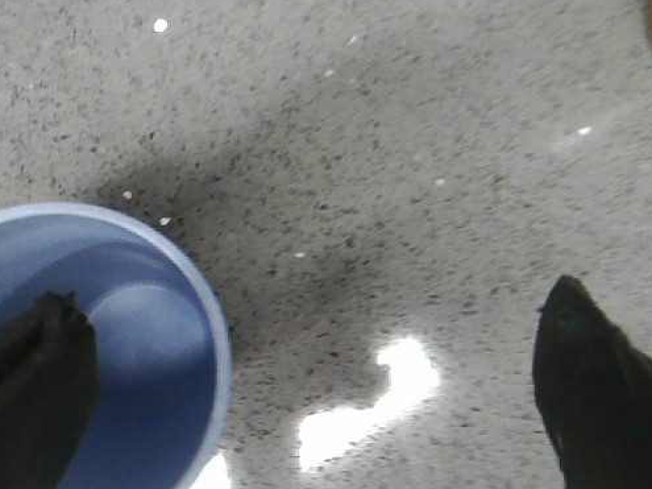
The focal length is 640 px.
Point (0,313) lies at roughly 0.185m from the camera.
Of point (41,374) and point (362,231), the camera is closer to point (41,374).
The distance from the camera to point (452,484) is 0.255m.
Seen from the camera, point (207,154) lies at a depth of 0.260m.
